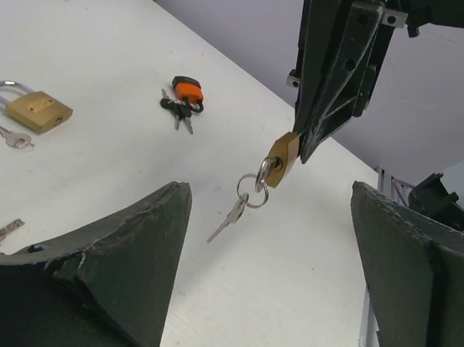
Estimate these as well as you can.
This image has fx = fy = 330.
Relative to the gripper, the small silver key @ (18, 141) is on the left.
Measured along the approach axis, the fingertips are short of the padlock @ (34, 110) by 6.3 inches.
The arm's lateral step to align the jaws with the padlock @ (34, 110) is 9.6 inches left.
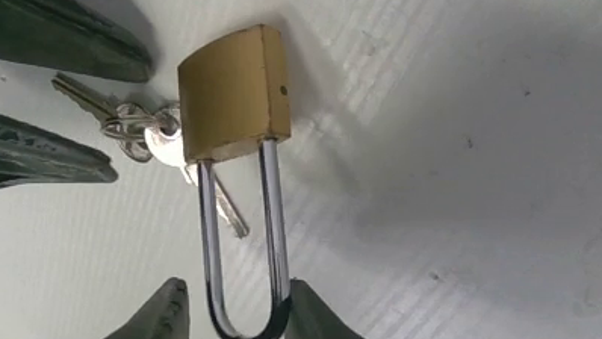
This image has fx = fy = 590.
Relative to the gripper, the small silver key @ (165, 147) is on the left.
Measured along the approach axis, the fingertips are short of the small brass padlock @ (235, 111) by 1.0 inches.
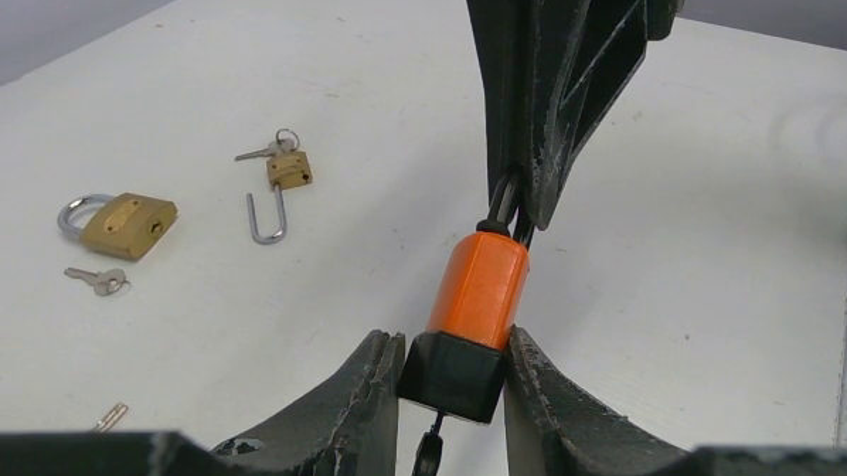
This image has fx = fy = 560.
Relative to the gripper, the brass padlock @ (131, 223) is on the left.
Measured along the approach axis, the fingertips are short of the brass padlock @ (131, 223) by 6.7 inches.
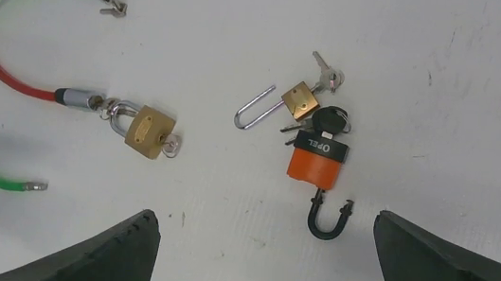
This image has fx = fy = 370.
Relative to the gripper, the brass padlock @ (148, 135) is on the left.
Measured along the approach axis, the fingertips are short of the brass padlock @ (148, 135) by 7.6 inches.
